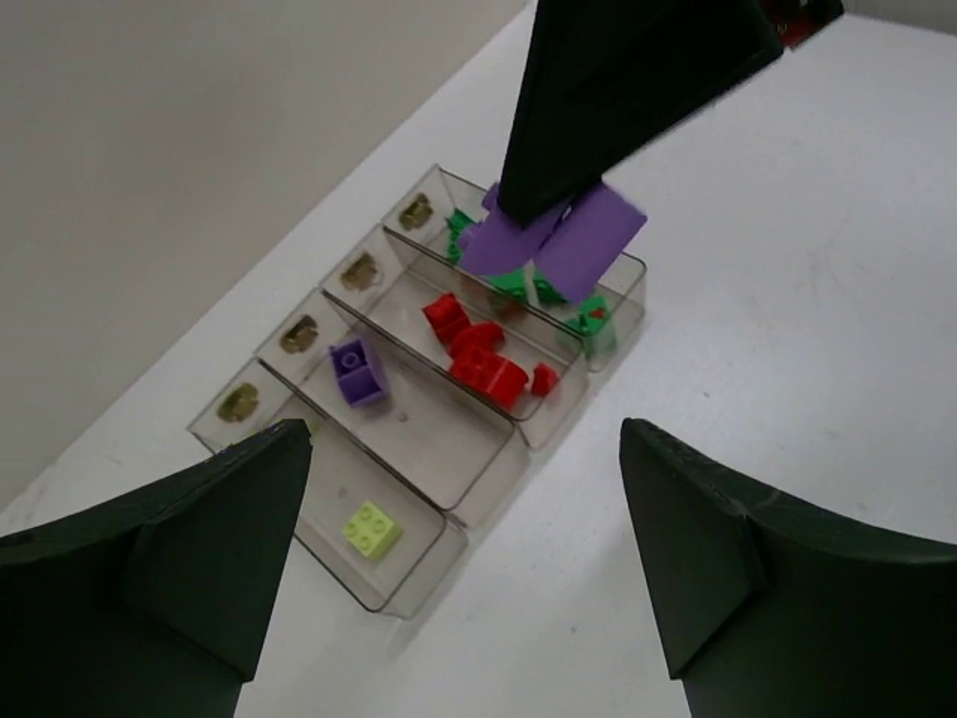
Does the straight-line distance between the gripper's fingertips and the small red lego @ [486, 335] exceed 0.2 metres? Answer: yes
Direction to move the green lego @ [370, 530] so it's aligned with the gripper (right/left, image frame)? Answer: right
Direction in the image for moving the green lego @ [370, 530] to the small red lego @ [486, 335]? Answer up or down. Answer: up
